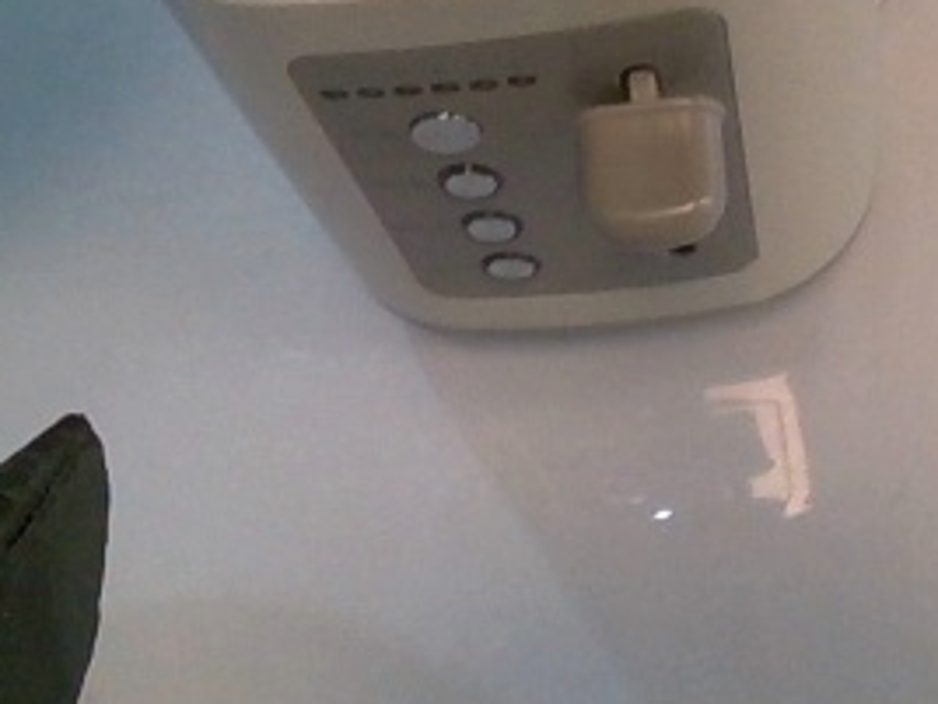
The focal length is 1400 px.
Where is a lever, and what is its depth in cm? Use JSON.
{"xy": [652, 159], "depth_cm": 26.4}
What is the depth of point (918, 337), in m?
0.376
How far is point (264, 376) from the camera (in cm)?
40.6
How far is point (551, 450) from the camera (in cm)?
37.8
